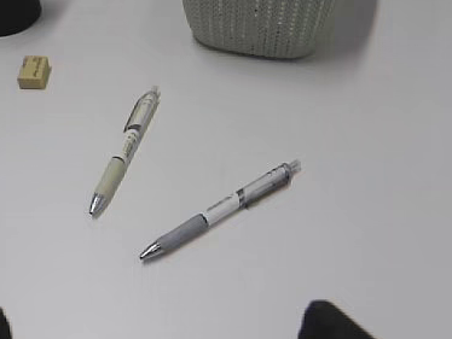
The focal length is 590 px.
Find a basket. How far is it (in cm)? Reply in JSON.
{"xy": [270, 7], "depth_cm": 47.7}
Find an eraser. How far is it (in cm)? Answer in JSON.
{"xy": [35, 70], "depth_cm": 51.2}
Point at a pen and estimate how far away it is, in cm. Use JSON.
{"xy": [242, 199], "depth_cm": 42.1}
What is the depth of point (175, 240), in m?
0.401
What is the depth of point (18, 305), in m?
0.381
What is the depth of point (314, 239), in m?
0.405
